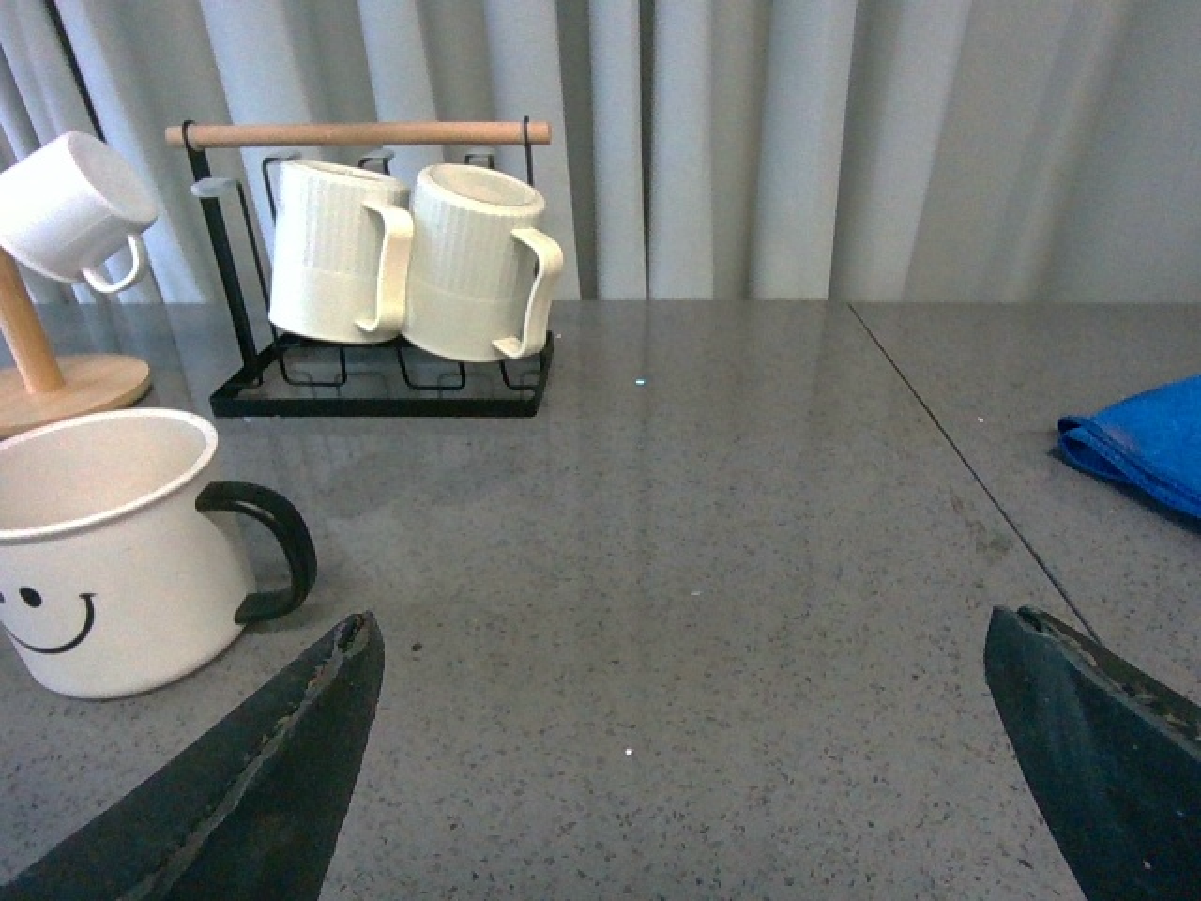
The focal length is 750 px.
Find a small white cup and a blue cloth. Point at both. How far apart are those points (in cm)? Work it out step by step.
Small white cup: pixel (77, 205), depth ≈ 44.9 cm
Blue cloth: pixel (1140, 442), depth ≈ 41.4 cm
Offset across the image ≈ 63.6 cm
Depth offset = 44.9 - 41.4 = 3.5 cm
Total distance = sqrt(offset across the image^2 + depth offset^2) = sqrt(63.6^2 + 3.5^2) = 63.7 cm
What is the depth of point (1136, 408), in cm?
43.6
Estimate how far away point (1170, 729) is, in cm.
7.2
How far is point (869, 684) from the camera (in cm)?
30.0
